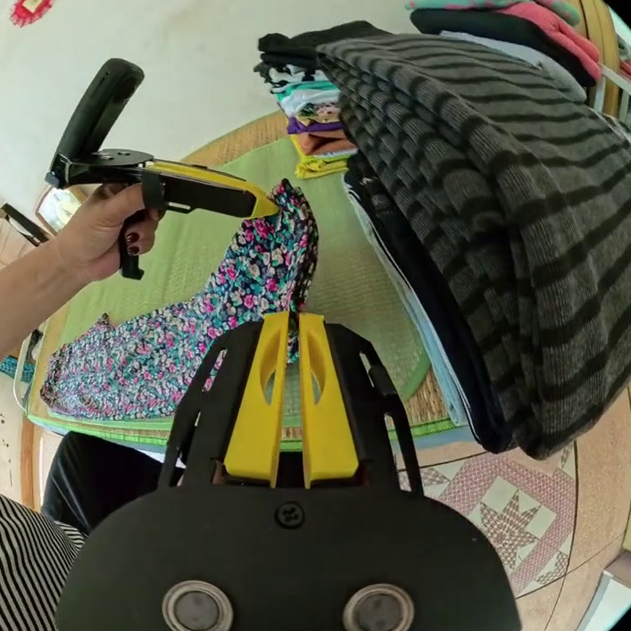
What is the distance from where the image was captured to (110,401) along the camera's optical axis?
43.2 cm

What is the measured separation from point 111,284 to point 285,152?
26.71 inches

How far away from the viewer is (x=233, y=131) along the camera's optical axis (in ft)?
2.58

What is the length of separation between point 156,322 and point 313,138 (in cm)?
48.9

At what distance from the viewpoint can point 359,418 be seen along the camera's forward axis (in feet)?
0.24

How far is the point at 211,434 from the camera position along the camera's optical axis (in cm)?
6.3

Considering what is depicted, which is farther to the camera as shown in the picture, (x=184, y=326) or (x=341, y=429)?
(x=184, y=326)

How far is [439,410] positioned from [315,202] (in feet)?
1.42

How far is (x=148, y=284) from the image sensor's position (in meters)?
0.58

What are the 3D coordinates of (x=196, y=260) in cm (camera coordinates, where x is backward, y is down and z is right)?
(-54.4, -13.2, -27.6)

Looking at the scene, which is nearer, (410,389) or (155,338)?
(410,389)

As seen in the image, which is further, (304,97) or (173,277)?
(173,277)

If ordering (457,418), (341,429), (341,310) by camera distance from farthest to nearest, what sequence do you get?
(341,310), (457,418), (341,429)

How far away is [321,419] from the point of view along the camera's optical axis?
7.2 centimetres

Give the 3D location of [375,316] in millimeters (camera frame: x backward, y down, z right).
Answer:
(-346, 1, 83)

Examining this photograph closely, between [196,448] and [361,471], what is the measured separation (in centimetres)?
4.6

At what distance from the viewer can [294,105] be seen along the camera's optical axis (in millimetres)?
322

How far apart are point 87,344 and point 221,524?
809mm

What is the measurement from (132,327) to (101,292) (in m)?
0.34

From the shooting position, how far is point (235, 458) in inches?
2.34

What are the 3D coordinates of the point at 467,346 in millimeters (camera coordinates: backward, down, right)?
(-208, 27, 139)

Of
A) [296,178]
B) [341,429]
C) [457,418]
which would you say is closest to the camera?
[341,429]

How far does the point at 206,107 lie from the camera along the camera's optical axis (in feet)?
2.22
